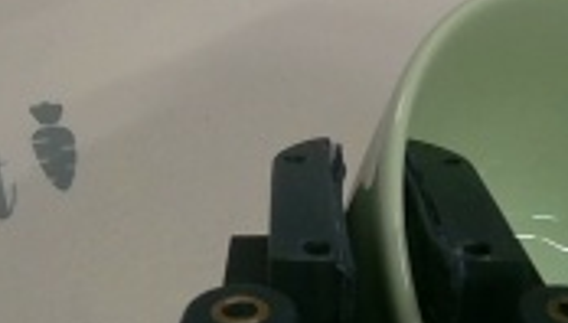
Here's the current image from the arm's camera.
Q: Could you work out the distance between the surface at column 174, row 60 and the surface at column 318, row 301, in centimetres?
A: That's roughly 10.1 centimetres.
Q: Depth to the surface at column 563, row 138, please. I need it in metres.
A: Somewhere near 0.143 metres.
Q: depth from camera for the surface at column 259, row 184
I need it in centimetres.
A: It's roughly 15.6 centimetres from the lens.
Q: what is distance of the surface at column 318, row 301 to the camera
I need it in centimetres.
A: I'd say 7.5 centimetres.
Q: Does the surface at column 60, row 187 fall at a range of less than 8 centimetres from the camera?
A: Nope.
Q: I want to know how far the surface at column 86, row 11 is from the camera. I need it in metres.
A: Estimated at 0.162 metres.
